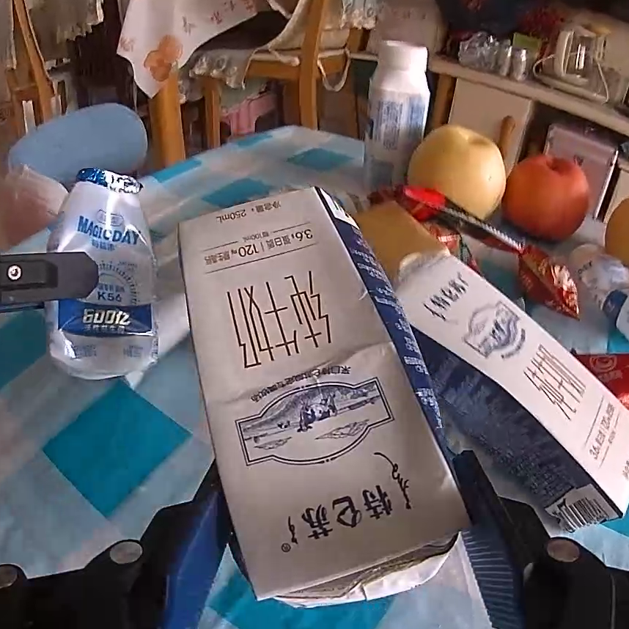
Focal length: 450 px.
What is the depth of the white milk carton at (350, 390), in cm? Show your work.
Real size ≈ 5.9 cm
Edges: (207, 424), (428, 373)
Size in the image = √((428 − 207)² + (424 − 373)²) = 227 px
Distance from the camera = focal length × real size / size in the image = 450 × 5.9 / 227 = 11.7 cm
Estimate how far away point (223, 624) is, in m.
0.135
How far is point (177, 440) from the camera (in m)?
0.190
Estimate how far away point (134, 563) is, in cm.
7.1
